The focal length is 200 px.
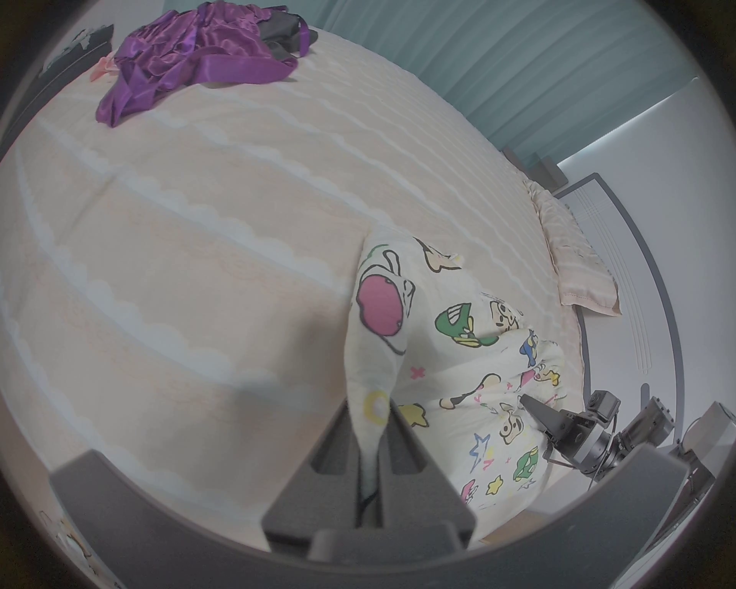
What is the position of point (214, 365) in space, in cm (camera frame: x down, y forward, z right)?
(3.7, 8.6, -8.0)

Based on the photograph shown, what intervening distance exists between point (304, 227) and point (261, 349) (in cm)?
8.6

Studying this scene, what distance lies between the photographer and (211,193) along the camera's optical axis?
0.351 ft

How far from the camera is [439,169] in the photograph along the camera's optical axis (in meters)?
0.27

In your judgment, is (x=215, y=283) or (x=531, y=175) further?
(x=531, y=175)

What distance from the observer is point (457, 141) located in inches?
16.26

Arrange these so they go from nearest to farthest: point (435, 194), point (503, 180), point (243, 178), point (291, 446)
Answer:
1. point (291, 446)
2. point (243, 178)
3. point (435, 194)
4. point (503, 180)

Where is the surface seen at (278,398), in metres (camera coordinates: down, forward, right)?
(0.057, 0.096, -0.049)

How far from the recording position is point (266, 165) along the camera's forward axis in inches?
5.24

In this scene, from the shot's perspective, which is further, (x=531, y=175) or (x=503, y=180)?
(x=531, y=175)

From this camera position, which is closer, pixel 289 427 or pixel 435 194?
pixel 289 427

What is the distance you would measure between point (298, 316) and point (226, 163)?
0.439 feet

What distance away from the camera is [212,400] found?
0.08m

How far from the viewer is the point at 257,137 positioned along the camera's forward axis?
137mm

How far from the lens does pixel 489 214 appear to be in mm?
320

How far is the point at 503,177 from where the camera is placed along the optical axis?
21.56 inches

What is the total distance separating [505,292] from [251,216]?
1.043 ft

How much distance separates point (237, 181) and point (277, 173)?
3.3cm

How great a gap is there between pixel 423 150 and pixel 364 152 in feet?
0.47

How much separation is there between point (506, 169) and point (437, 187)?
2.501 ft

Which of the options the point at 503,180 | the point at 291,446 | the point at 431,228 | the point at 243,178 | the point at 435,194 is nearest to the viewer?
the point at 291,446

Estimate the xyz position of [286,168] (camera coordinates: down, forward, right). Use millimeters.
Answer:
(-105, 142, -66)

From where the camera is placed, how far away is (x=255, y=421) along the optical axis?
8.6 centimetres
